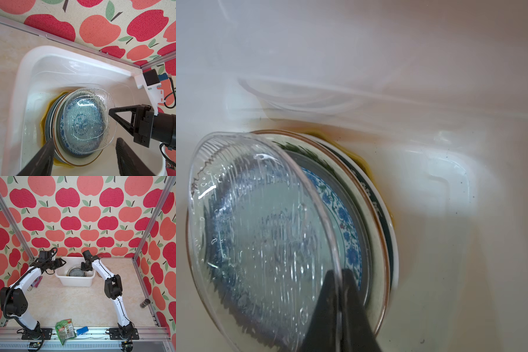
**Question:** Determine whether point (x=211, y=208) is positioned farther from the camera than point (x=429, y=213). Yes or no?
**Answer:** no

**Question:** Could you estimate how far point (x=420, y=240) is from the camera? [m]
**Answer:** Point (x=420, y=240) sits about 0.187 m away.

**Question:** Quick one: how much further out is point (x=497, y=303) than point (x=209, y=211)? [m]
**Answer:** Point (x=497, y=303) sits 0.026 m further back.

